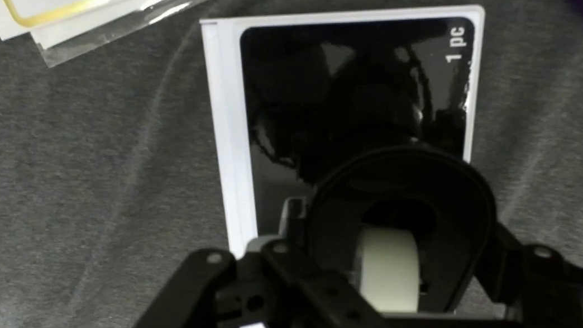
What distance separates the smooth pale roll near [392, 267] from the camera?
approximately 14.3 centimeters
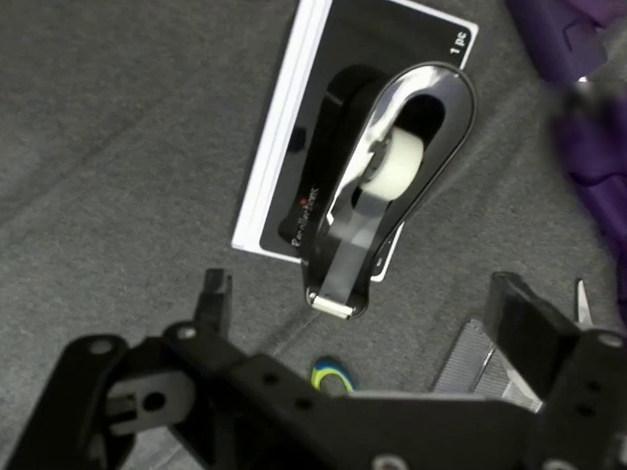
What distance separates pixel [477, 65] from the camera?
approximately 37.0 centimeters
